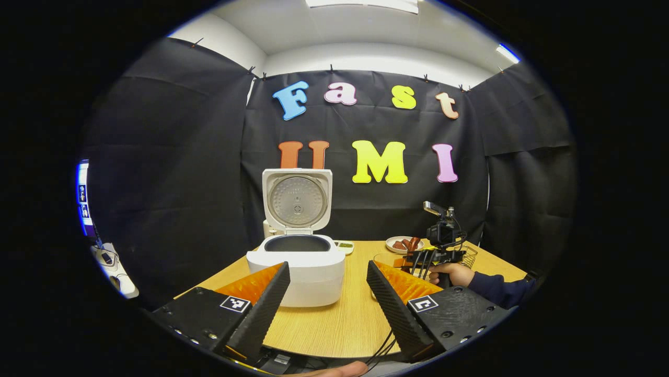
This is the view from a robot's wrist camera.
1. Estimate how far from the lens the white rice cooker @ x=308, y=265 is. Give it in mm. Number only.
281
2. Distance from camera to the surface at x=356, y=118: does it exceed 2200mm?
No
3. Which sits closer to the camera, the surface at x=286, y=213 or the surface at x=456, y=200, in this frame?
surface at x=286, y=213
4. i need the depth for the surface at x=257, y=76
Give it in mm. Number only.
908
5. What is the depth value of the surface at x=364, y=271, in mm? Number only.
502
6. What's the distance to the surface at x=306, y=303 from the camera position, in mm? Number only.
294
7. Range to the surface at x=313, y=239, in mm? Number only.
516
8. What's the distance between the surface at x=257, y=76 and the white rice cooker @ x=308, y=265, in mm? Number only.
1448
